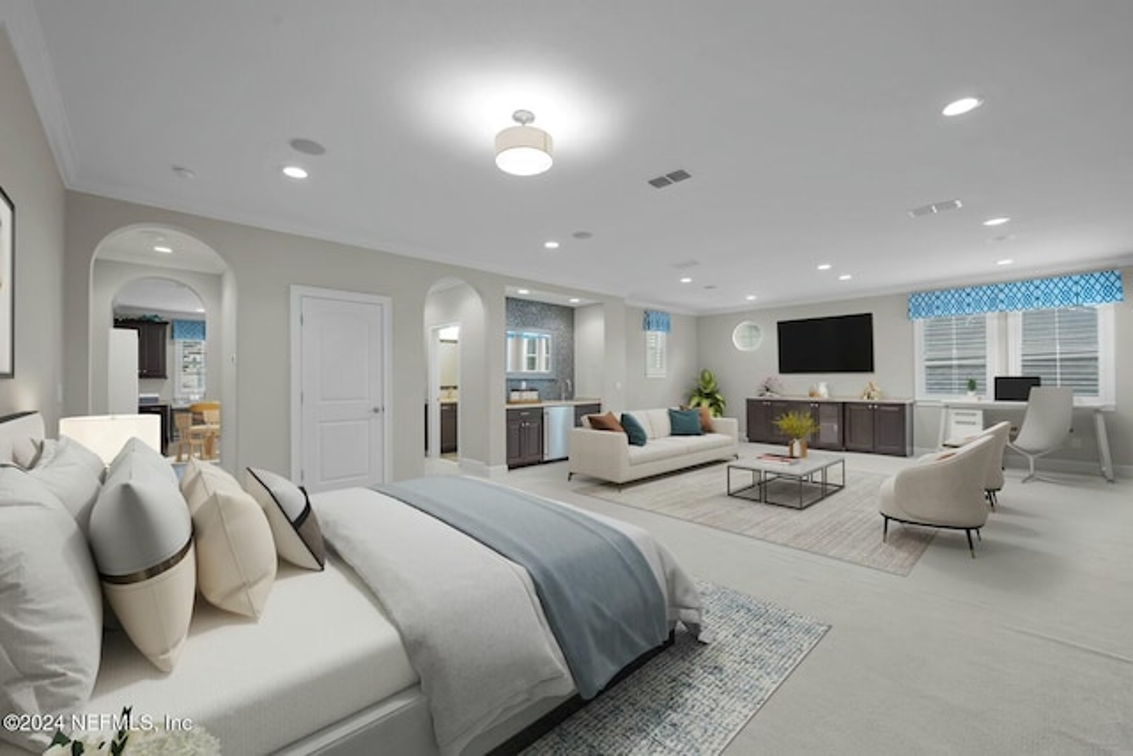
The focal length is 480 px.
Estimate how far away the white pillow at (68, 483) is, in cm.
146.5
